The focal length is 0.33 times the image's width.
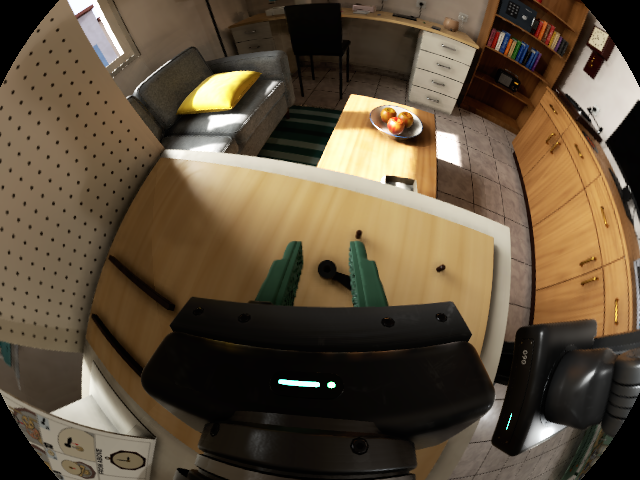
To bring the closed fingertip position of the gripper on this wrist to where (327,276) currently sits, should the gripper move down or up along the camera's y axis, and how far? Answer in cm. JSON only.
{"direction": "down", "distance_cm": 2.5}

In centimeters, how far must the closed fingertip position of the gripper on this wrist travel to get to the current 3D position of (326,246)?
5.8

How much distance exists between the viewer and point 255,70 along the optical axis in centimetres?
105.2

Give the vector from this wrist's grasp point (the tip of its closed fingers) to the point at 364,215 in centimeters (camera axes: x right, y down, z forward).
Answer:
(4.5, -3.7, 6.8)

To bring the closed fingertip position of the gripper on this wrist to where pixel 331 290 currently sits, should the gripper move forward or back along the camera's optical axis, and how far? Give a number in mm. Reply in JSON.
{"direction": "forward", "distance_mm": 41}

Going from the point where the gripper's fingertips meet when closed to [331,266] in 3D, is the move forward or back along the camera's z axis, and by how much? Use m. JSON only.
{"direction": "forward", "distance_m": 0.039}

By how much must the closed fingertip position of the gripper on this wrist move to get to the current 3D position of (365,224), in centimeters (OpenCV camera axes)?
(4.5, -2.6, 6.4)

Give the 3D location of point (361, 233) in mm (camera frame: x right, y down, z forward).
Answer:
(42, -7, 212)

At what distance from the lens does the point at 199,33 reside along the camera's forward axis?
0.991 meters

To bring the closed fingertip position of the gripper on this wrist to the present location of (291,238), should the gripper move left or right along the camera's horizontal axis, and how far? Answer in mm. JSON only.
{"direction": "left", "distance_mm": 35}

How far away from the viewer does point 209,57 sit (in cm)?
125.6

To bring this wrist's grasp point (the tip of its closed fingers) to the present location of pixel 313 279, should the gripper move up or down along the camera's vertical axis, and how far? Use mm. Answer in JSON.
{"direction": "down", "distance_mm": 30}

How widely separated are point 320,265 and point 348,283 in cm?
3.2

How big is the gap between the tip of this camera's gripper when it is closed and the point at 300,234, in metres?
0.071

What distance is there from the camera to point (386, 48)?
144.2 cm

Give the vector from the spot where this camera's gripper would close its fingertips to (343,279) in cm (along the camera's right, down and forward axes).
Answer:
(1.8, 2.9, 4.0)

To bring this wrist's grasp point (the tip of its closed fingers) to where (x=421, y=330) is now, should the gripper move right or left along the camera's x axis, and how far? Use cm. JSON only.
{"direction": "right", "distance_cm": 2.9}

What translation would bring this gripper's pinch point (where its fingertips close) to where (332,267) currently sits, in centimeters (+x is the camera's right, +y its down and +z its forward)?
(0.7, 1.7, 3.9)
